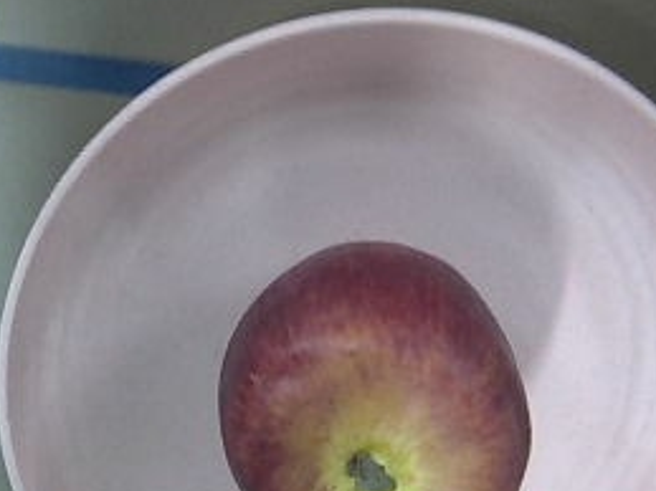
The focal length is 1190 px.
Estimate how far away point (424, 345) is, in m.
0.256
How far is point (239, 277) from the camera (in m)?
0.316
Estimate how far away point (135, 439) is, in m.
0.323
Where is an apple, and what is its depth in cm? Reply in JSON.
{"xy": [371, 396], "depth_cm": 25.4}
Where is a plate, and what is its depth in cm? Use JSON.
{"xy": [449, 135], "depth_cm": 30.5}
